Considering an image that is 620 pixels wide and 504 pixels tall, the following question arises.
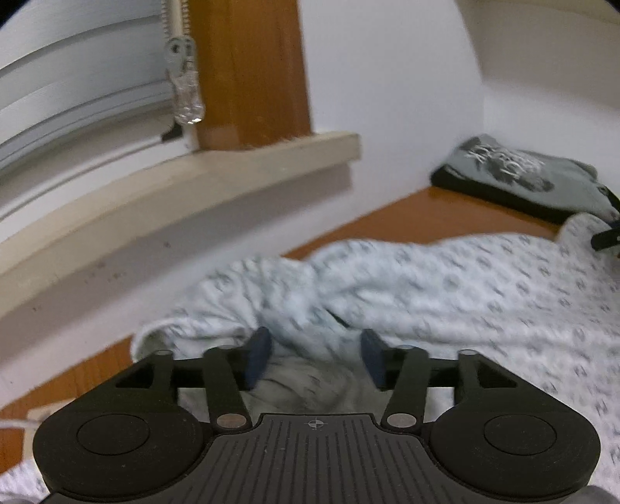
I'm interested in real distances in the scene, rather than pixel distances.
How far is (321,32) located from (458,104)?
381 mm

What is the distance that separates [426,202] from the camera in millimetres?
404

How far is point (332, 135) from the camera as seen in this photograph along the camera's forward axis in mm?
263

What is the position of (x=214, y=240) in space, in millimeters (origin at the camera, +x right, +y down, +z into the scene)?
(-90, -23, 248)

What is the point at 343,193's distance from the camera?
33.6cm

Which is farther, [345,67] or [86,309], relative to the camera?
[345,67]

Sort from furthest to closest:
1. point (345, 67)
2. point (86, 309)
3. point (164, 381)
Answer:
point (345, 67), point (86, 309), point (164, 381)

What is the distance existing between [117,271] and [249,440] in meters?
0.204

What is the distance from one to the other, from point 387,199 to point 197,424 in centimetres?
38.8

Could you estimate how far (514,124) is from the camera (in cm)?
53.1

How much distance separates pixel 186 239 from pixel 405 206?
29.6 cm

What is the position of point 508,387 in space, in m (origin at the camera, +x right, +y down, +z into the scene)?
(0.060, 0.038, 0.070)

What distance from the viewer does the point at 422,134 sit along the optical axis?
41.3cm

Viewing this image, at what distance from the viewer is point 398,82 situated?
333mm

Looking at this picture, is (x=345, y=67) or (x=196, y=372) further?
(x=345, y=67)

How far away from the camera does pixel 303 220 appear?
0.310m

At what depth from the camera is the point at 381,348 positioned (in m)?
0.109
